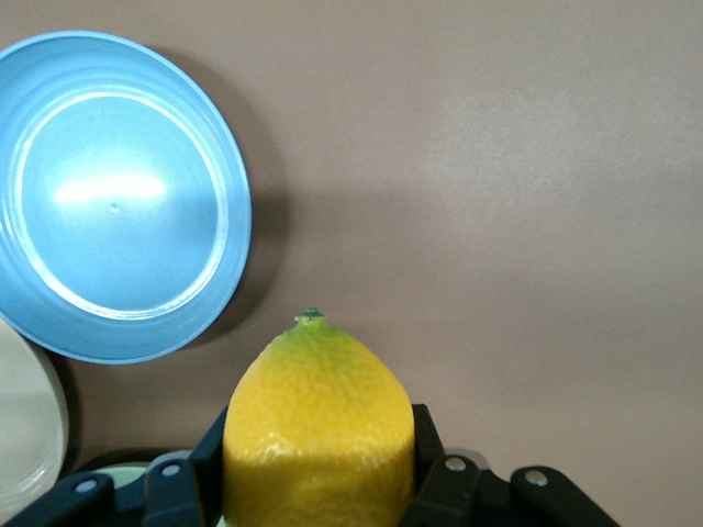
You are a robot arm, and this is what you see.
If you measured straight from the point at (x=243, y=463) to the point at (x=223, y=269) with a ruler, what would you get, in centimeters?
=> 17.0 cm
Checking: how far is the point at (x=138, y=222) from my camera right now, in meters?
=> 0.276 m
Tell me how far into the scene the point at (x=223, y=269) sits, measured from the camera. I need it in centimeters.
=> 26.4 cm
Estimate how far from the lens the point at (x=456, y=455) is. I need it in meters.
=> 0.116 m
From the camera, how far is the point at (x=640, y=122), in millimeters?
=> 241 mm
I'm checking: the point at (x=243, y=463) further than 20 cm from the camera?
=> No
